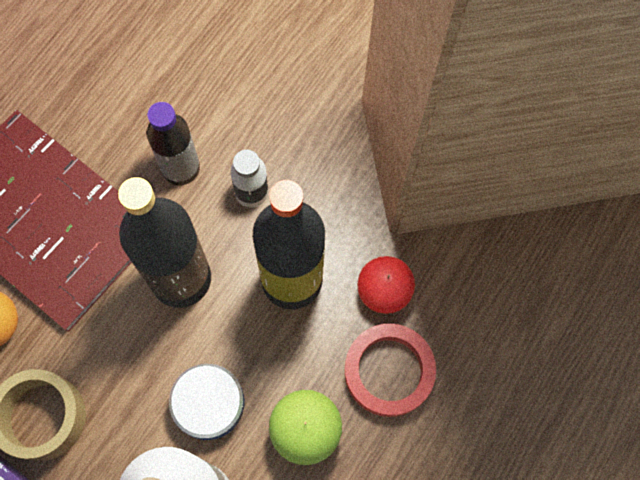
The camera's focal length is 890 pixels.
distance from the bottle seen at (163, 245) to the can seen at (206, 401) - 22.4 cm
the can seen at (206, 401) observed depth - 101.7 cm
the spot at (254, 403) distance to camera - 105.1 cm
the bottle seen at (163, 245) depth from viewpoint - 88.6 cm
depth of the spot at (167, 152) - 102.9 cm
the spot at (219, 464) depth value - 103.0 cm
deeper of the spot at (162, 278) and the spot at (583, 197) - The spot at (583, 197)
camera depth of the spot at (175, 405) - 101.5 cm
